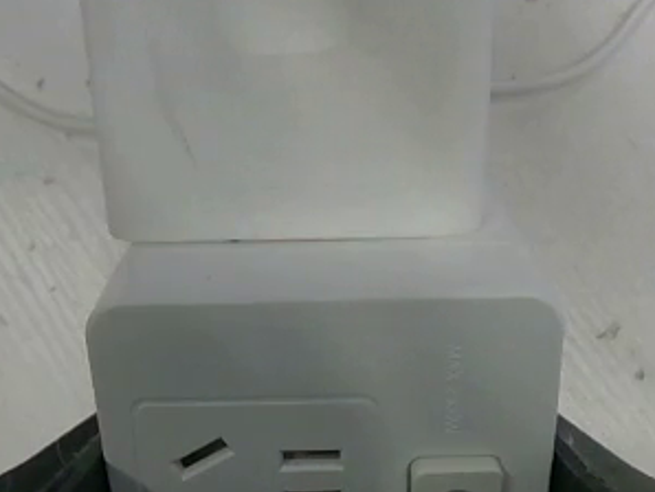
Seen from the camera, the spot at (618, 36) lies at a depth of 26 cm.
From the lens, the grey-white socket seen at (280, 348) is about 10 cm away.
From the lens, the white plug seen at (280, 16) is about 11 cm away.
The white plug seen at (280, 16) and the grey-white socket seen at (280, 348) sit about 4 cm from each other.
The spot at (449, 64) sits 11 cm from the camera.
